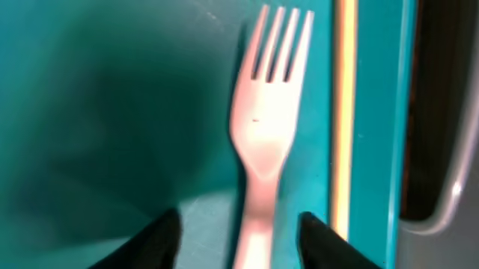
<question>Advance the TCP 2.7 cm along its approach direction: would it remain short of the white fork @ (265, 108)? (yes/no)</question>
<answer>no</answer>
<question>Quick one: lateral offset from the jaws to the white fork, in cm? Use signs: + is left.</question>
<answer>-1.0</answer>
